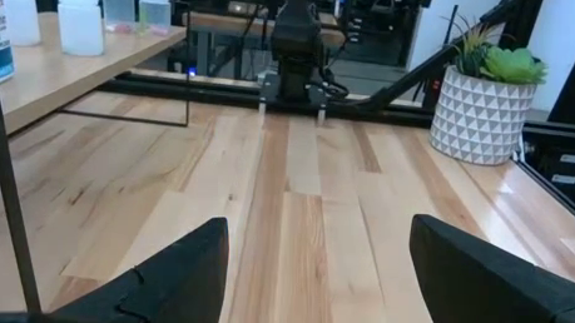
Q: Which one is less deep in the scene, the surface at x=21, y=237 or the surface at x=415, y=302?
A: surface at x=21, y=237
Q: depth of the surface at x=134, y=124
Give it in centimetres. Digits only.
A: 61.1
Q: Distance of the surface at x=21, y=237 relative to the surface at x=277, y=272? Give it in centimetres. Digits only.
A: 19.1
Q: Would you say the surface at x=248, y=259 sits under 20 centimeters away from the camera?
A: no
